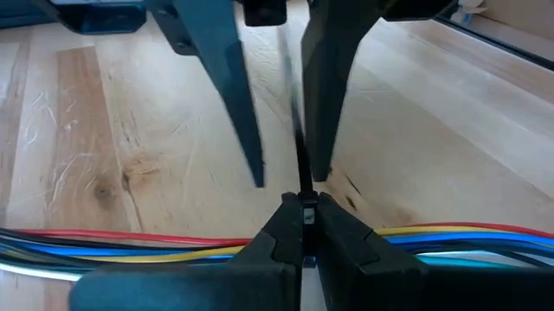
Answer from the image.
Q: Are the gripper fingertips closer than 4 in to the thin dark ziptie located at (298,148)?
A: Yes.
